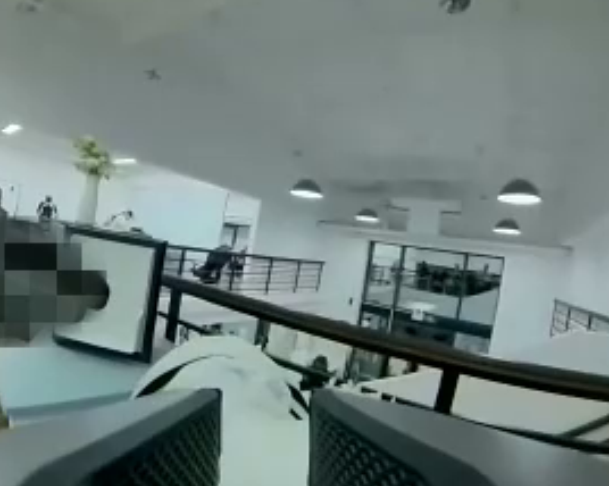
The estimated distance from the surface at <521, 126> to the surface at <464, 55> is 1.78 metres.
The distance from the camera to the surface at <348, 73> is 4.08 metres.
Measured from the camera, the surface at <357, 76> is 4.12 metres away.
